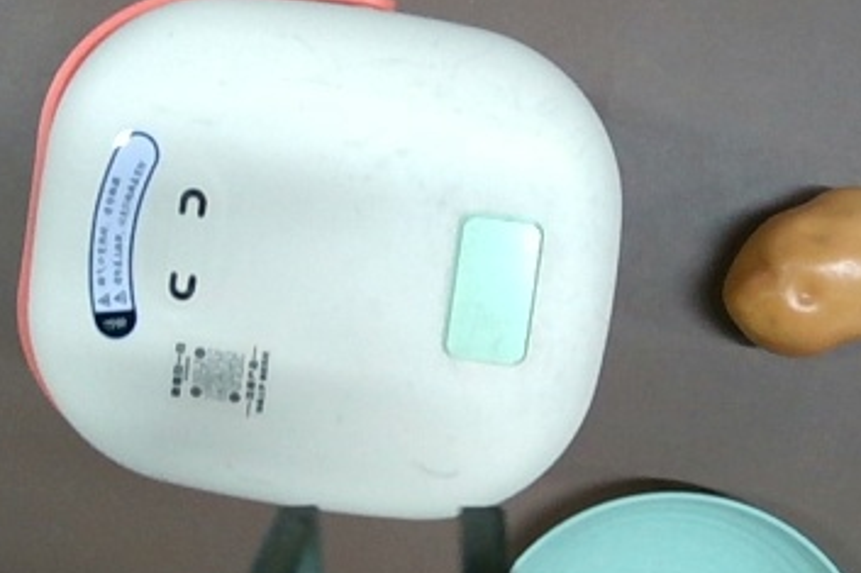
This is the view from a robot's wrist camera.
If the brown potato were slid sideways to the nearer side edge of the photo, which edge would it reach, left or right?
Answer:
right
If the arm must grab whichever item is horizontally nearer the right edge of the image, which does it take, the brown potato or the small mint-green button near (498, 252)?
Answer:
the brown potato
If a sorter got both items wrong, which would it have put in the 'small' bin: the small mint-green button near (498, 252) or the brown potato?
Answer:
the brown potato
